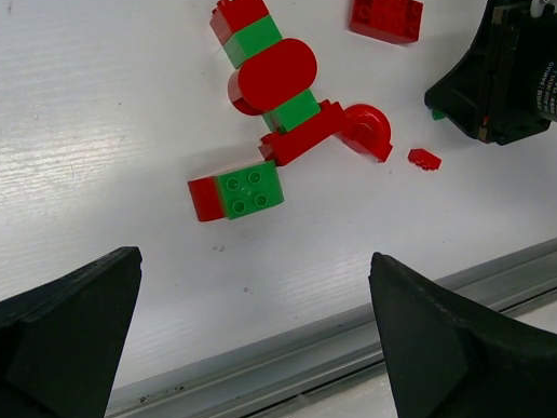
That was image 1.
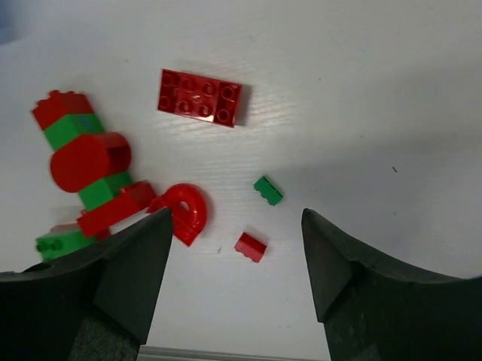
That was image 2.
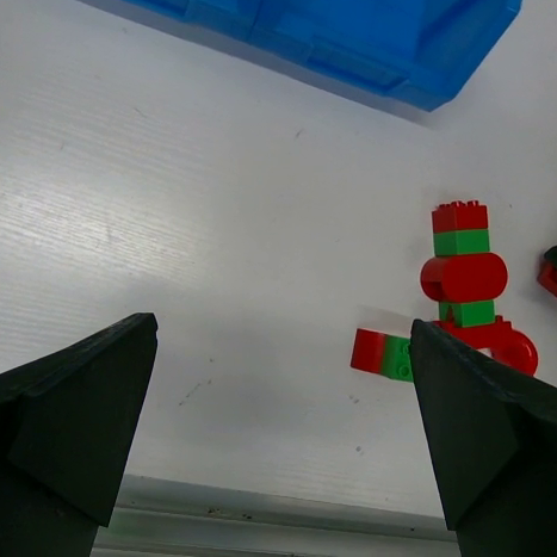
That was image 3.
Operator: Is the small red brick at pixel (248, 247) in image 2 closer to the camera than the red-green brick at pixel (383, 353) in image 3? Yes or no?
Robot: Yes.
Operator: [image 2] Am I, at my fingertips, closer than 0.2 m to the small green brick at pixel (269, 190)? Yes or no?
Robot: Yes.
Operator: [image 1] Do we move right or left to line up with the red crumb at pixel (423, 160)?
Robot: Right.
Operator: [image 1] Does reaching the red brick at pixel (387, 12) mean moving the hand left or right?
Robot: Right.
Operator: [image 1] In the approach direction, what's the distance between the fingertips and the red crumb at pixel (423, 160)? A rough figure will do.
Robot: 0.19 m.
